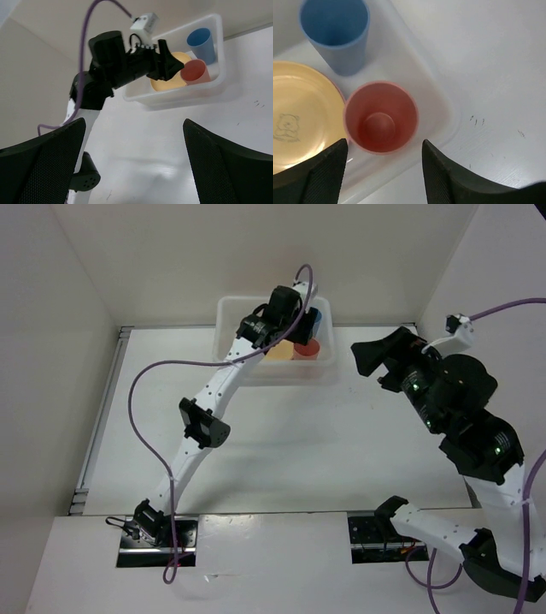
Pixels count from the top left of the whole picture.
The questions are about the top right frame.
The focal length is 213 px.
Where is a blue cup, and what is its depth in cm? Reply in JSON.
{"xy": [334, 28], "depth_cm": 31.5}
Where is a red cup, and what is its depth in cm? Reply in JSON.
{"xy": [380, 118], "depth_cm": 35.8}
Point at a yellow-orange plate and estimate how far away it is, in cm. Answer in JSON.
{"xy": [279, 119], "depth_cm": 33.0}
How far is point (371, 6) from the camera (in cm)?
28.5
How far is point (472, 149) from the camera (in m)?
0.38
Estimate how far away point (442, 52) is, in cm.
40.0
